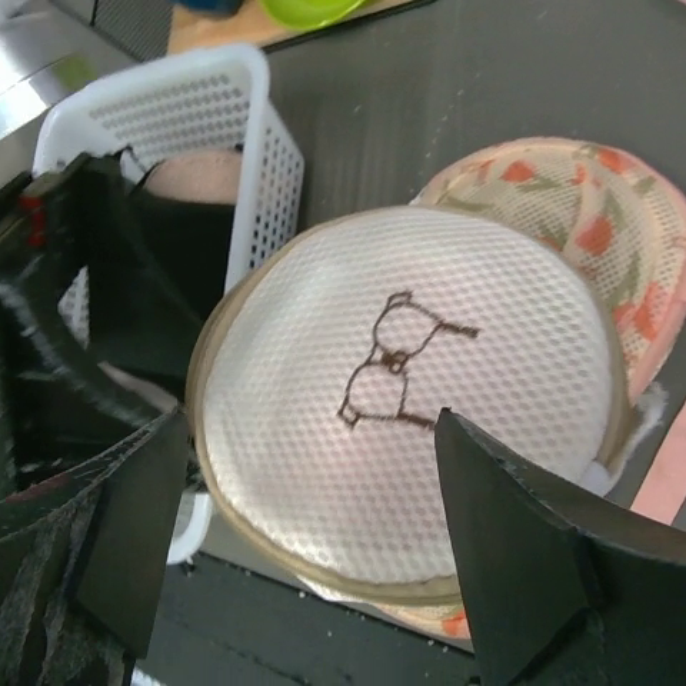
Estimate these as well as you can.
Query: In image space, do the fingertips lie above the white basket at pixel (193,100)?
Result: No.
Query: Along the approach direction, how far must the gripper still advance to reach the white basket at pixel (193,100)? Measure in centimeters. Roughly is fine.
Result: The white basket at pixel (193,100): 34 centimeters.
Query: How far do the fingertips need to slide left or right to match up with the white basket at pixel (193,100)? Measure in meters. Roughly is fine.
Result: Approximately 0.10 meters left.
